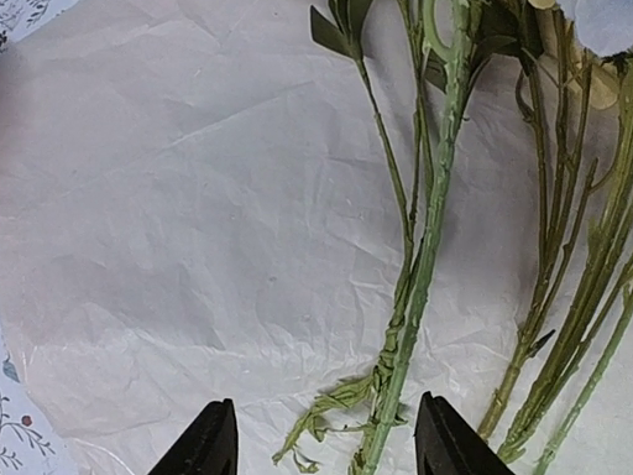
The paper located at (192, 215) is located 12.7 cm from the end effector's fingertips.
